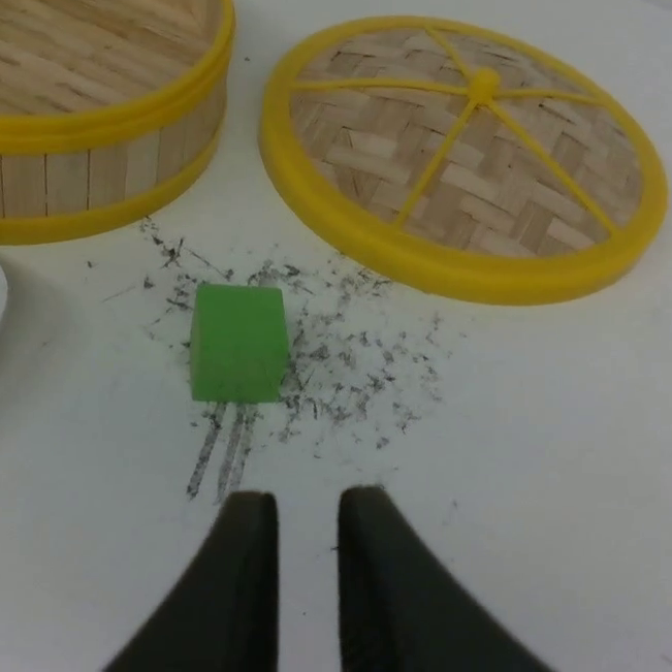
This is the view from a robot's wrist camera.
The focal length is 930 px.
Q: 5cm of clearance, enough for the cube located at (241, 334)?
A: yes
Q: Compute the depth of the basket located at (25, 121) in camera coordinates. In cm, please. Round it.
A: Roughly 38cm.
